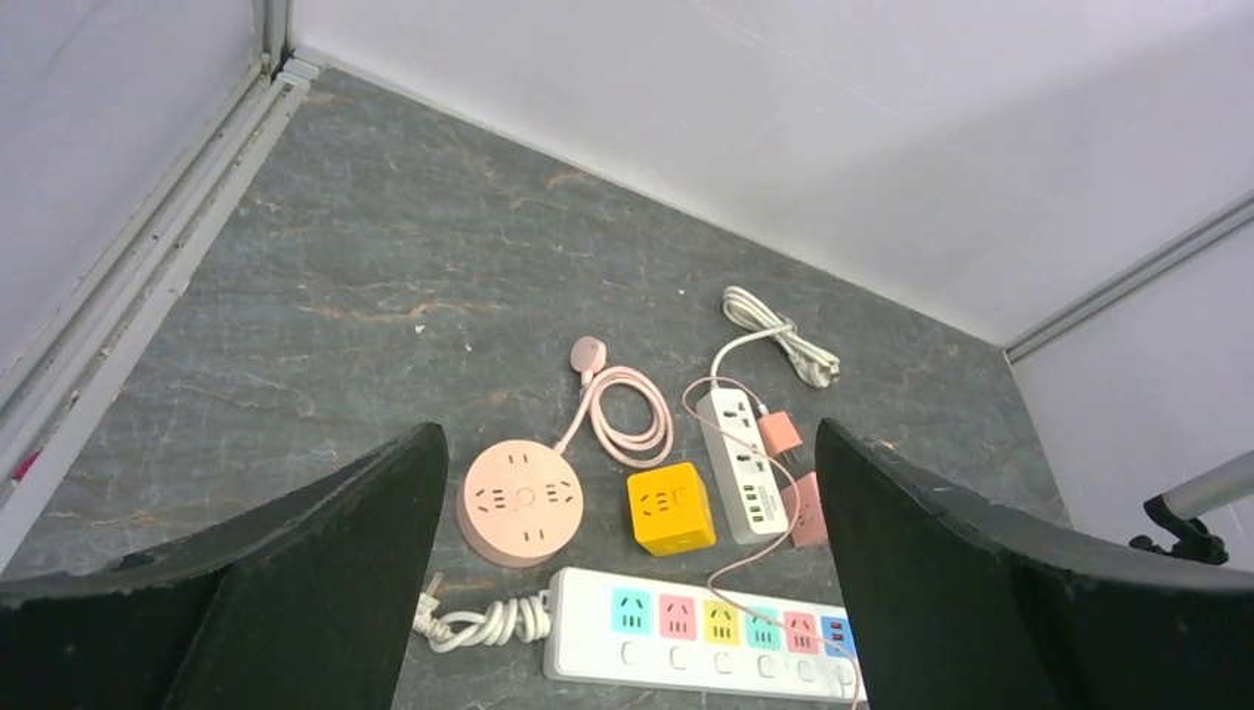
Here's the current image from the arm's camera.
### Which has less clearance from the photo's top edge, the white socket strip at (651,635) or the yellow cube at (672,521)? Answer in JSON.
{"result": "the yellow cube"}

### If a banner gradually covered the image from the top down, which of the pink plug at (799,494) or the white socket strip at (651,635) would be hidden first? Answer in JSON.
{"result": "the pink plug"}

